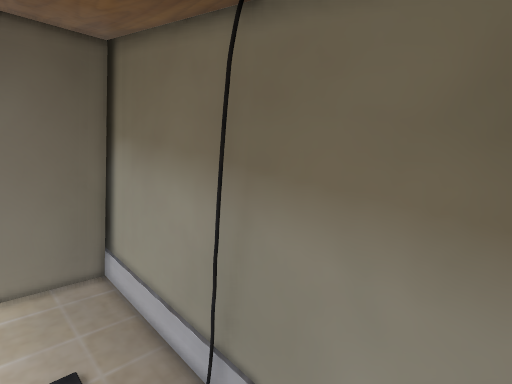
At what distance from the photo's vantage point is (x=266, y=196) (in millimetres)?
493

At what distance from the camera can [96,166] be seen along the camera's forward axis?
90.4cm

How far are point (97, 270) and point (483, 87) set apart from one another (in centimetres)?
107.1

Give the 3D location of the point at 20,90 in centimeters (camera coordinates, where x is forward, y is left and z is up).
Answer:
(73.8, 57.9, 24.9)

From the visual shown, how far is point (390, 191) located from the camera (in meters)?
0.356

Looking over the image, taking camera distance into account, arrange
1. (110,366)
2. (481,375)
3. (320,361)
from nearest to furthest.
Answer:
(481,375), (320,361), (110,366)

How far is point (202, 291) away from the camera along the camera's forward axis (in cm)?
63.9

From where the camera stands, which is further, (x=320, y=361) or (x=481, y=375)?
(x=320, y=361)

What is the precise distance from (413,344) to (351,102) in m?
0.300

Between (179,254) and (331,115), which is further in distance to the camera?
(179,254)

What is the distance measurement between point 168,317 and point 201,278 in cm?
17.6

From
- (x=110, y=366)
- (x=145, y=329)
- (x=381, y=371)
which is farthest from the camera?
(x=145, y=329)

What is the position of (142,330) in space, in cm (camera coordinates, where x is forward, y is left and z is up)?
(77.2, 29.2, -35.6)

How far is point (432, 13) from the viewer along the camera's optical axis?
0.314 m

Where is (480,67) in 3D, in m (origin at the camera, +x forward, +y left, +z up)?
(0.289, -0.216, 0.120)

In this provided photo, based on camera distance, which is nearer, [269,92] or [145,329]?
[269,92]

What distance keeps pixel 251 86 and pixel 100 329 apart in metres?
0.698

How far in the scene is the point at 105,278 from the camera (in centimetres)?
98.8

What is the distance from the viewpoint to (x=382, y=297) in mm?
372

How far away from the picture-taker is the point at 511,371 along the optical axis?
0.290 m

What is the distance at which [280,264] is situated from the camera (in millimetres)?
483

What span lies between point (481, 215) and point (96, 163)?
36.76 inches

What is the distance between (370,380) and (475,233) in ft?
0.766
